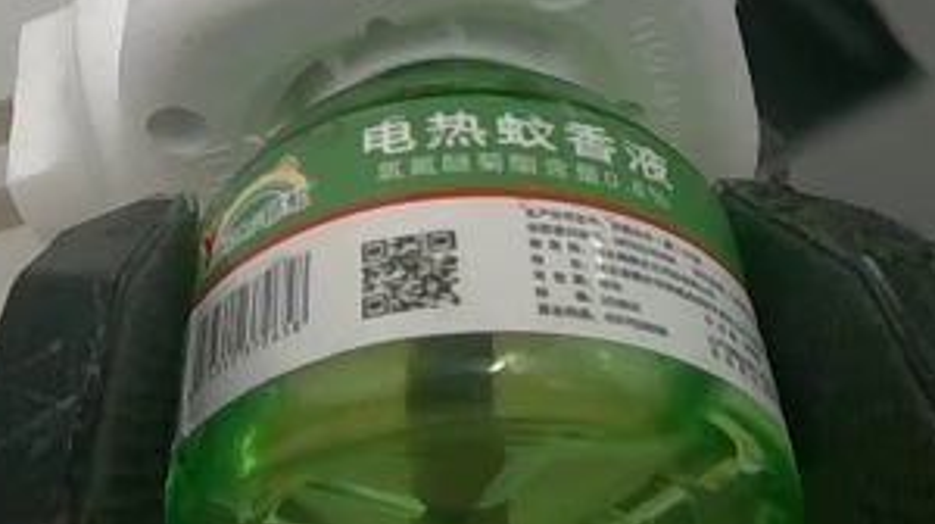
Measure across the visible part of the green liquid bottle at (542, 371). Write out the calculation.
True span ≈ 3.5 cm
Endpoints: (188, 371), (765, 371)
Span in pixels = 765 - 188 = 577 px
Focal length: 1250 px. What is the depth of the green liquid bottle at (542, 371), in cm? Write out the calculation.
Depth = focal length * true span / span in pixels = 1250 * 3.5 / 577 = 7.6 cm
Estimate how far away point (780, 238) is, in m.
0.083
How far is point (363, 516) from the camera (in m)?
0.074
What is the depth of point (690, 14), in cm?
9.2
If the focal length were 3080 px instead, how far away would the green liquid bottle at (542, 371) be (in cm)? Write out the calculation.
Depth = focal length * true span / span in pixels = 3080 * 3.5 / 577 = 18.7 cm
